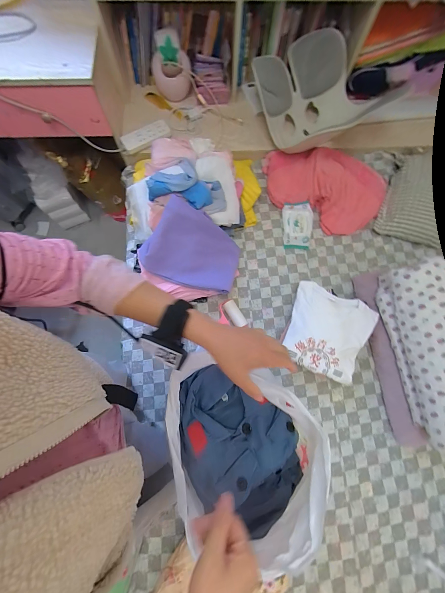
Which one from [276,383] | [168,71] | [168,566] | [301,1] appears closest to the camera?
[276,383]

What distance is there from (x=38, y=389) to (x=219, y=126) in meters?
1.115

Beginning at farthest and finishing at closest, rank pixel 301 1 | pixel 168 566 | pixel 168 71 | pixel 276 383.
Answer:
pixel 168 71 > pixel 301 1 > pixel 168 566 > pixel 276 383

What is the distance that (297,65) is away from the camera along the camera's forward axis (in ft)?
3.004

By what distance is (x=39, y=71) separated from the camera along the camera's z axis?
74.7cm

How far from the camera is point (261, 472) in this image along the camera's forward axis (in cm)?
46.6

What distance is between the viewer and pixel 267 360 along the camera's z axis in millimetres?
353

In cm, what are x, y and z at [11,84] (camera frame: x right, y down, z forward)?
(-62.7, -63.1, 74.3)

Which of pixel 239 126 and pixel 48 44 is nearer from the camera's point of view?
pixel 48 44

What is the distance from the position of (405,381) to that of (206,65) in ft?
4.420

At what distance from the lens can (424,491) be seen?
750 millimetres

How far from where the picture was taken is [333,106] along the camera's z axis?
102.1 cm

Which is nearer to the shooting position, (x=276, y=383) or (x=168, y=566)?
(x=276, y=383)

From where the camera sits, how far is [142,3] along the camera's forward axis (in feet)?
2.520

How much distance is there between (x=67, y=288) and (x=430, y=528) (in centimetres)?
112.4

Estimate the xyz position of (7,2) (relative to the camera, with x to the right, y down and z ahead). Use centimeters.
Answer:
(-68.9, -94.3, 80.0)

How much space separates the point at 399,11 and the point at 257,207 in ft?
2.418

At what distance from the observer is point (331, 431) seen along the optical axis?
0.785 m

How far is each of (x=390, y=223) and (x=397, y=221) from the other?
2.2 centimetres

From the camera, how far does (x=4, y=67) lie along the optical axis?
2.453ft

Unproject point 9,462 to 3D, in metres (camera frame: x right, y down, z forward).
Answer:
(-0.151, 0.118, 0.178)

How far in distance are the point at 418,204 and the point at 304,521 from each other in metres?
1.062

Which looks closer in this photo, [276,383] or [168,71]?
[276,383]
